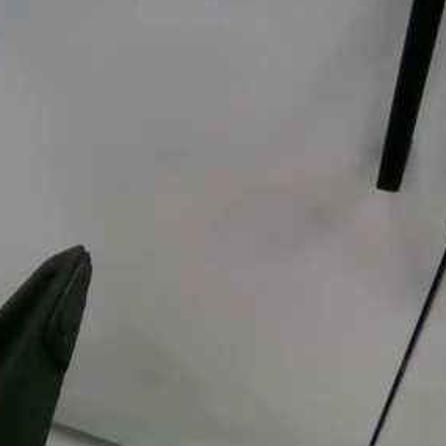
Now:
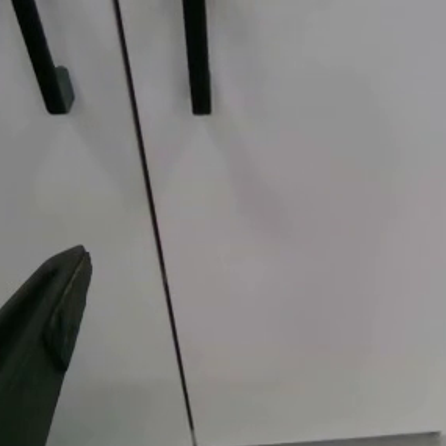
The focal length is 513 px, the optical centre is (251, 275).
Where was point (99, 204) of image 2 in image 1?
[365, 281]
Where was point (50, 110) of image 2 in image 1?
[378, 190]
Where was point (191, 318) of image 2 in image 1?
[403, 414]
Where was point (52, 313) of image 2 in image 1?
on the gripper
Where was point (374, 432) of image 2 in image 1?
out of view
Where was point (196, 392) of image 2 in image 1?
out of view
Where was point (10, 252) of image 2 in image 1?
[246, 295]
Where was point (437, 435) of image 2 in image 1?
out of view
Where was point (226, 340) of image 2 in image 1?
out of view
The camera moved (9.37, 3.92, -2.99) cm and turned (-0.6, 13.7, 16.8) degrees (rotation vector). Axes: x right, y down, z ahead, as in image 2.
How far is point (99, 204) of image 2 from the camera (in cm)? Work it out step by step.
In image 1: (365, 281)
Lens distortion: small
Corrected for the turn = (365, 281) rotated by (0.6, -13.7, -16.8) degrees = (238, 261)
Disparity in x = 238 - 99 = 139 px
Pixels from centre = 238 - 251 = -13 px
Depth = (focal length × move right - pixels from centre × move ahead) / disparity = (513 × 9.37 - (-13) × (-2.99)) / 139 = (4806.81 - 38.87) / 139 = 4767.94 / 139 = 34.3 cm
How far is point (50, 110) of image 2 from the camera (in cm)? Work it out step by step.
In image 1: (378, 190)
Lens distortion: small
Corrected for the turn = (378, 190) rotated by (0.6, -13.7, -16.8) degrees = (225, 172)
Disparity in x = 225 - 50 = 175 px
Pixels from centre = 225 - 251 = -26 px
Depth = (focal length × move right - pixels from centre × move ahead) / disparity = (513 × 9.37 - (-26) × (-2.99)) / 175 = (4806.81 - 77.74) / 175 = 4729.07 / 175 = 27.0 cm
